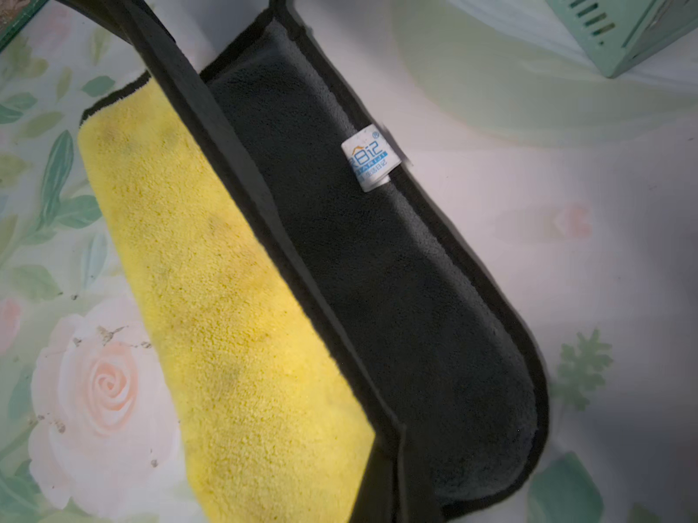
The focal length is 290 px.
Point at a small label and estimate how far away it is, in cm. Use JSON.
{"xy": [367, 149], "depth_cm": 16.1}
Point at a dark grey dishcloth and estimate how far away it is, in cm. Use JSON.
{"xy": [436, 349], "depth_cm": 14.7}
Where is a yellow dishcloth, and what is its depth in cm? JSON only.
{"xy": [276, 429], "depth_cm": 14.7}
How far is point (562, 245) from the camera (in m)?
0.146
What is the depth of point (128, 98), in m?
0.200
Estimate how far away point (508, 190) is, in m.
0.154
